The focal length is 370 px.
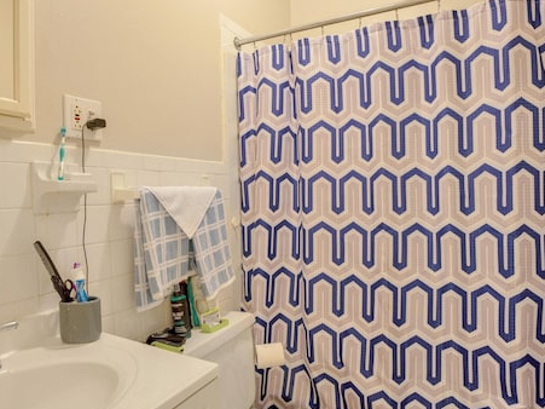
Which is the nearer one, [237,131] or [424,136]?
[424,136]

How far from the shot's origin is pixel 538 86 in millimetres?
1267

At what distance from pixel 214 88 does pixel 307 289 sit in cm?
92

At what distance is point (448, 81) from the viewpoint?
1.36 metres

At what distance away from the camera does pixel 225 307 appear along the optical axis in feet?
5.00

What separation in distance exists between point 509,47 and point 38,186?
4.90 ft

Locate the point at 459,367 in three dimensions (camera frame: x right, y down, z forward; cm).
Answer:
(66, 58, 139)

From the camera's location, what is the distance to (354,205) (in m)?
1.49

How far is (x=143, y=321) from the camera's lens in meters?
1.11

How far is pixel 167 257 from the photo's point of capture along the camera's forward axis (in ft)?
3.50

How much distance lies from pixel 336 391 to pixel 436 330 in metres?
0.46

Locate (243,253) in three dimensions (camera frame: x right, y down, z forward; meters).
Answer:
(-0.14, 0.22, 1.68)

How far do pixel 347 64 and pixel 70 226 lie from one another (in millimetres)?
1169

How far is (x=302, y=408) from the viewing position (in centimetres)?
157

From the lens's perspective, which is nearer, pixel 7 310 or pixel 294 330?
pixel 7 310

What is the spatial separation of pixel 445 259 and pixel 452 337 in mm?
277

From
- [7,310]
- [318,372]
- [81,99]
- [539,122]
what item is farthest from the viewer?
[318,372]

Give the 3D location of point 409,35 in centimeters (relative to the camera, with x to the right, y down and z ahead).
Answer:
(50, -63, 140)

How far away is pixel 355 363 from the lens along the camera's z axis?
1501mm

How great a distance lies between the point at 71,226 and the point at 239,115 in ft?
3.13

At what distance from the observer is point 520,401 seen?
132 centimetres

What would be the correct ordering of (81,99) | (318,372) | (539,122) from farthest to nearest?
(318,372) > (539,122) > (81,99)

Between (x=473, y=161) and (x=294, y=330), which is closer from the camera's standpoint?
(x=473, y=161)
